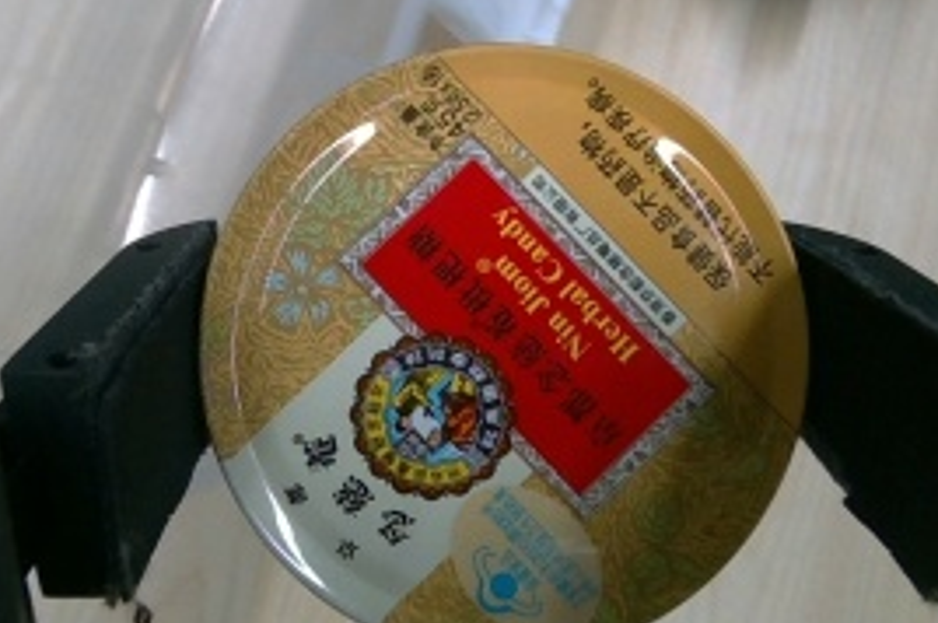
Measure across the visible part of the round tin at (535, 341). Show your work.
True size ≈ 6.7 cm
Opposite edges: (204, 341), (806, 341)
Apparent size = 806 - 204 = 602 px
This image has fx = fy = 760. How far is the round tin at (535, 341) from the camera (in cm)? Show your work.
Depth = focal length × true size / apparent size = 760 × 6.7 / 602 = 8.5 cm
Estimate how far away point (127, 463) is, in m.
0.070
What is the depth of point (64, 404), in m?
0.065
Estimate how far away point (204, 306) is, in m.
0.084
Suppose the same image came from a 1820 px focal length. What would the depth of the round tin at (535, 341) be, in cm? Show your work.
Depth = focal length × true size / apparent size = 1820 × 6.7 / 602 = 20.3 cm
